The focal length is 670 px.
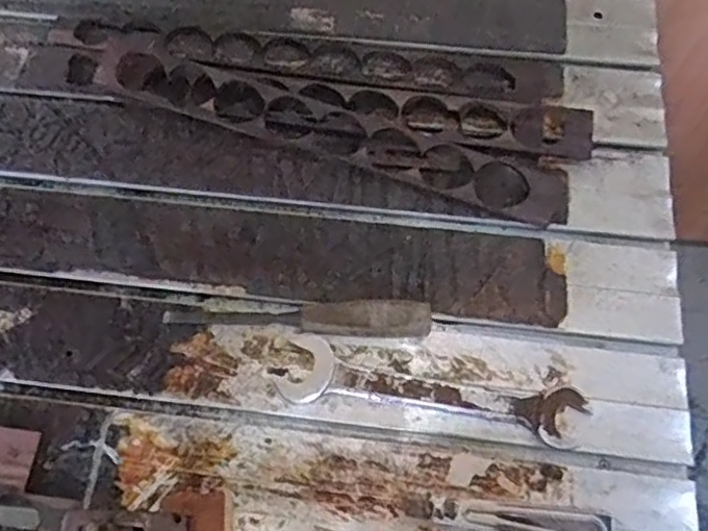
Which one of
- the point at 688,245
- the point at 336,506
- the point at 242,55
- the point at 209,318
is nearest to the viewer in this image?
the point at 336,506

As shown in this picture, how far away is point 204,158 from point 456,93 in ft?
0.843

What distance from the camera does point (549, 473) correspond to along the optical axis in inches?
21.35

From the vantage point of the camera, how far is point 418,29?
2.305ft

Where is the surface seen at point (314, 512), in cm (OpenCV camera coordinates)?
(-3.1, 19.5, 53.0)

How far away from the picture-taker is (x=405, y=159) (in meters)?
0.643

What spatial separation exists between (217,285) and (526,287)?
276 mm

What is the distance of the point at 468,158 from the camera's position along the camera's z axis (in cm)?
62.9

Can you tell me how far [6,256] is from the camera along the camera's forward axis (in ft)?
2.015

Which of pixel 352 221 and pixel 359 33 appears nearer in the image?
pixel 352 221

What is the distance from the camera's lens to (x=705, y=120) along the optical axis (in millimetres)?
1234

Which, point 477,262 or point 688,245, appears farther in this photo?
point 688,245

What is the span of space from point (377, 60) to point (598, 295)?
0.317 m

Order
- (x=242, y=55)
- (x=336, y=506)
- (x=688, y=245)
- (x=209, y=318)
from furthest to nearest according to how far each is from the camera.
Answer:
1. (x=688, y=245)
2. (x=242, y=55)
3. (x=209, y=318)
4. (x=336, y=506)

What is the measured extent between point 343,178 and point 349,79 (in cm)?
11.1

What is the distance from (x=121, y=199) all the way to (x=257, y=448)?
0.895ft

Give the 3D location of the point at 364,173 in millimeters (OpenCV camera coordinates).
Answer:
(10, -88, 637)

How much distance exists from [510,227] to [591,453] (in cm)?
20.8

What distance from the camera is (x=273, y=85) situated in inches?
25.54

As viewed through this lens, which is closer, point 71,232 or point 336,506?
point 336,506

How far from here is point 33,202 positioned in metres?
0.636

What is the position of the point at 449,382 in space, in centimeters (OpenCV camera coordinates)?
(8.0, 9.9, 56.8)

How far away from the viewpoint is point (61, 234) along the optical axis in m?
0.621
